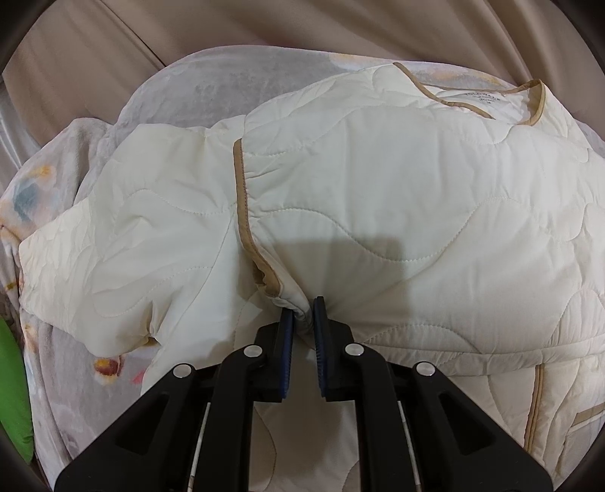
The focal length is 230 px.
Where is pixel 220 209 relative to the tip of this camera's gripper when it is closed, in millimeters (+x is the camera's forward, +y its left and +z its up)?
(6, 50, 58)

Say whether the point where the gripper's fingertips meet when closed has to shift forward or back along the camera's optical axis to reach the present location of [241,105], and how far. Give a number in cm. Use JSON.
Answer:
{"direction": "forward", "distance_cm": 8.9}

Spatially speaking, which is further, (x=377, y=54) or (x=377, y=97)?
(x=377, y=54)

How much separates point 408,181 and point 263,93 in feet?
0.663

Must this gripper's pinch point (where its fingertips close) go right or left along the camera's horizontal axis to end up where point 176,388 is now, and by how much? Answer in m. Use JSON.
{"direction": "left", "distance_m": 0.040}

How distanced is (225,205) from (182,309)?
0.224ft

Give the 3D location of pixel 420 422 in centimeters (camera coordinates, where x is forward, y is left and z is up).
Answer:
(4.8, -3.5, -5.2)

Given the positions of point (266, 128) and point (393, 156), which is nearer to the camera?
point (393, 156)

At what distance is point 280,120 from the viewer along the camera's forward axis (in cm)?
14.9

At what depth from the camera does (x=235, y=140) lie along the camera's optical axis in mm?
162

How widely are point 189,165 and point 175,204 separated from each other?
0.038m

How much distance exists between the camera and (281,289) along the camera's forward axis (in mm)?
110

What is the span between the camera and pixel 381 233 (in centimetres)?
11.7

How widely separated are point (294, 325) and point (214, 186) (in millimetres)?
101

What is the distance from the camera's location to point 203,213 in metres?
0.134

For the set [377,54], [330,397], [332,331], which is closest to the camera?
[330,397]

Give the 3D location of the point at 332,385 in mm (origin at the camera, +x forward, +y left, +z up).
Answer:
(65, -10, -44)

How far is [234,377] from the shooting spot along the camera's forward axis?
6.2cm

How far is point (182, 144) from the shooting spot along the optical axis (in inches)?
6.35

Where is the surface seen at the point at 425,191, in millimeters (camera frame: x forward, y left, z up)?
(115, -68, 31)

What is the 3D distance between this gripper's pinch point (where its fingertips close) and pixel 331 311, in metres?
0.019

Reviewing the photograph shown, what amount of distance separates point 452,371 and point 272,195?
0.144 metres

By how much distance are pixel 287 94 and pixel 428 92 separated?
127 millimetres

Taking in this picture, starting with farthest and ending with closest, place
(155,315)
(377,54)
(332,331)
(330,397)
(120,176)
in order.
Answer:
1. (377,54)
2. (120,176)
3. (155,315)
4. (332,331)
5. (330,397)

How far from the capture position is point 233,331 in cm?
11.9

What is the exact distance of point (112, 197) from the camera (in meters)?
0.144

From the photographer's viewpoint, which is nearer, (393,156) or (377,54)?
(393,156)
